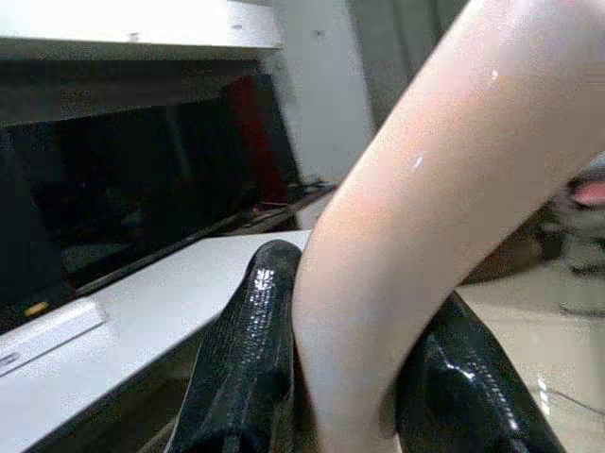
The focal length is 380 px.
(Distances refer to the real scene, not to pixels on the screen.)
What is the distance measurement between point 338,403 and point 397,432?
0.01 metres

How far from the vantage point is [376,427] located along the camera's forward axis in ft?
0.22

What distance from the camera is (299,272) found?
0.224 ft

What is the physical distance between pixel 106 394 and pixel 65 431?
72 mm

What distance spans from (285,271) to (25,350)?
1.05 meters

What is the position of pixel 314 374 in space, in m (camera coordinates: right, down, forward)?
(0.002, 0.025, 0.063)

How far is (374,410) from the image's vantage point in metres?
0.07

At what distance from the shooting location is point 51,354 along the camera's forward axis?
0.89 metres

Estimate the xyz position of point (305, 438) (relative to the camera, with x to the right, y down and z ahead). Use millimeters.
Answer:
(1, 38, 67)

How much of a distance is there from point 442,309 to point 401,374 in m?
0.01

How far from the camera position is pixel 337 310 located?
60mm

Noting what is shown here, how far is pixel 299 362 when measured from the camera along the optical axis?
0.211 feet

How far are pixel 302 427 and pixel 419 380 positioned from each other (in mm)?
22

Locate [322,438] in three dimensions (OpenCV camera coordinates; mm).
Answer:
(4, 38, 66)

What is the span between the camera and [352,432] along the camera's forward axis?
0.215 feet

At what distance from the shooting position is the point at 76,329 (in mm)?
931

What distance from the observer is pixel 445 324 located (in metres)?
0.06
